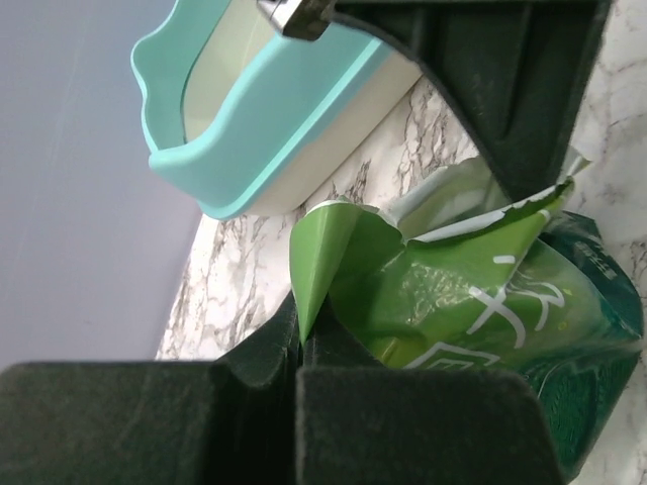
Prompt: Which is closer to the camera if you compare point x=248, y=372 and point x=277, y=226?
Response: Point x=248, y=372 is nearer the lens.

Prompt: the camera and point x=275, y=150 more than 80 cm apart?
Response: Nope.

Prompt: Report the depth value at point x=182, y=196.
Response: 67.0 cm from the camera.

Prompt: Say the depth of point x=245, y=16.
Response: I'd estimate 57.5 cm.

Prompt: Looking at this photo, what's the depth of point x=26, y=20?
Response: Roughly 47.3 cm.

